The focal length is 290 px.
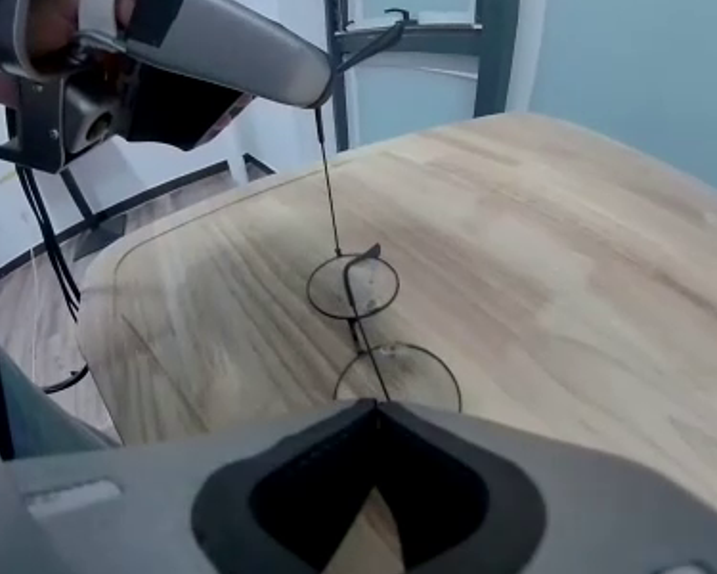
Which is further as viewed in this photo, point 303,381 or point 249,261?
point 249,261

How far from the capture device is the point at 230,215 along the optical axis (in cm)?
23.9

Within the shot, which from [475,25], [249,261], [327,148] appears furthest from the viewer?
[327,148]

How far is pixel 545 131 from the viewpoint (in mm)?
388

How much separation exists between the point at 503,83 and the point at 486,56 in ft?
0.336

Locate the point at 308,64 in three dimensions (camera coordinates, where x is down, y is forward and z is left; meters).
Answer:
(-0.084, 0.091, 0.020)

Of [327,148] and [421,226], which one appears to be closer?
[421,226]

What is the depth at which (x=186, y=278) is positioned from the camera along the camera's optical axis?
18.4cm

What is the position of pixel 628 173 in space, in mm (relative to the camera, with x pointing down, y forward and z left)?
(-141, 273, -351)

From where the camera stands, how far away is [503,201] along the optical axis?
0.745ft

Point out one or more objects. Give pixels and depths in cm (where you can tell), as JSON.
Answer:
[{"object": "desk", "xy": [635, 295], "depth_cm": 14.4}, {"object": "wire glasses", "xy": [354, 286]}]

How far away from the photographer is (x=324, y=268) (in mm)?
183

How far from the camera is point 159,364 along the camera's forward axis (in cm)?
13.7

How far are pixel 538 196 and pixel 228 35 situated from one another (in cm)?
26.5

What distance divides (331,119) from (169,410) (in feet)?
5.614

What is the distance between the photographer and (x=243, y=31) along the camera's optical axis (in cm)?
7.6

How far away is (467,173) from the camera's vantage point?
27.0cm

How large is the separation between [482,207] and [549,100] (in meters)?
0.856
